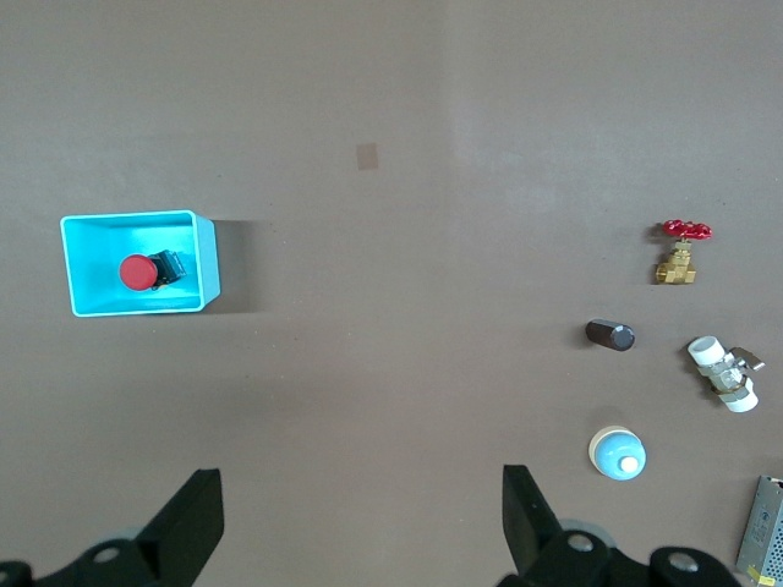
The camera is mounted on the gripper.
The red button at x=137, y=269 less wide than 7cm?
yes
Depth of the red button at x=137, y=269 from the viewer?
roughly 49.9cm
